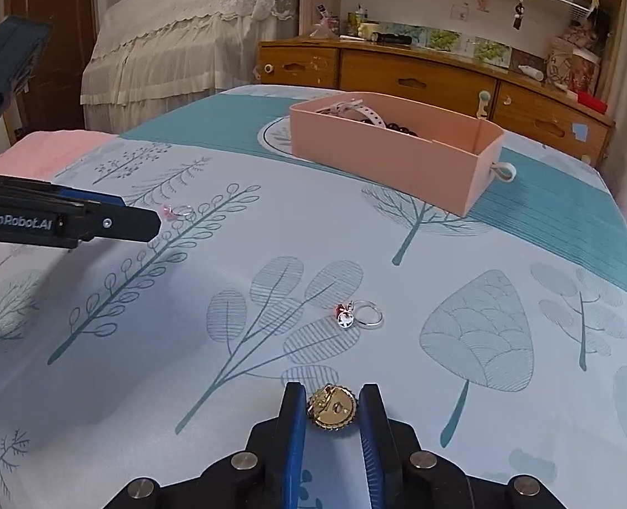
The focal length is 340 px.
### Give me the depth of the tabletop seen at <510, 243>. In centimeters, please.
Approximately 21.1 centimeters.

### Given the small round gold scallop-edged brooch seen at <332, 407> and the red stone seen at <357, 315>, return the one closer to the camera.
the small round gold scallop-edged brooch

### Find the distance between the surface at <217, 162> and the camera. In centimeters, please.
I'd say 30.8 centimeters.

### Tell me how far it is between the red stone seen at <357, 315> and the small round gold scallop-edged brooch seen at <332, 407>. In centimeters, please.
About 5.3 centimeters.

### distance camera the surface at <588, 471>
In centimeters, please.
Somewhere near 8.6 centimeters.

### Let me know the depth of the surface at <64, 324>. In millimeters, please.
It's roughly 156 millimeters from the lens.

